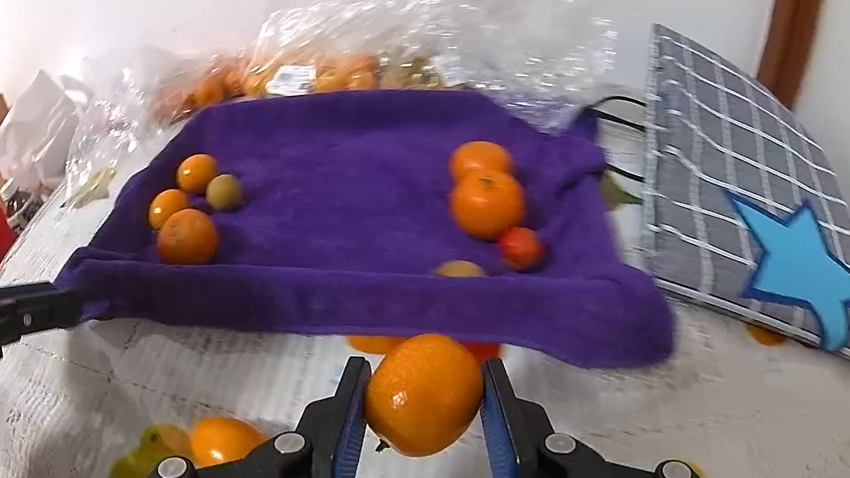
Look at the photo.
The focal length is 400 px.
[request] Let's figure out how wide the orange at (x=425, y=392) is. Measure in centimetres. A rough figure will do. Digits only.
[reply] 3
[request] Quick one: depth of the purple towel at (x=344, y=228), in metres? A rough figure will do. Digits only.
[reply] 0.24
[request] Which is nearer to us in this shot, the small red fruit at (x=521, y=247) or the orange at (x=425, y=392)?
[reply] orange
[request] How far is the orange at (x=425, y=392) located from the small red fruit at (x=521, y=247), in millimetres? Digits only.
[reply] 125
